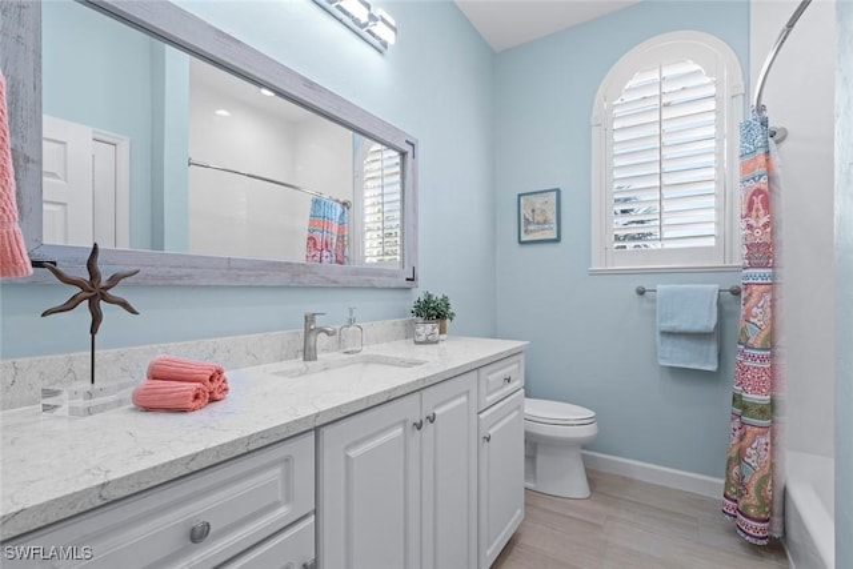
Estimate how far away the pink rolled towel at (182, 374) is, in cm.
85.9
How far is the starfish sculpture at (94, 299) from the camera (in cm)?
83.7
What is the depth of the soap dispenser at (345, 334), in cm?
164.9
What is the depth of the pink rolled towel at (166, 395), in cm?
79.0
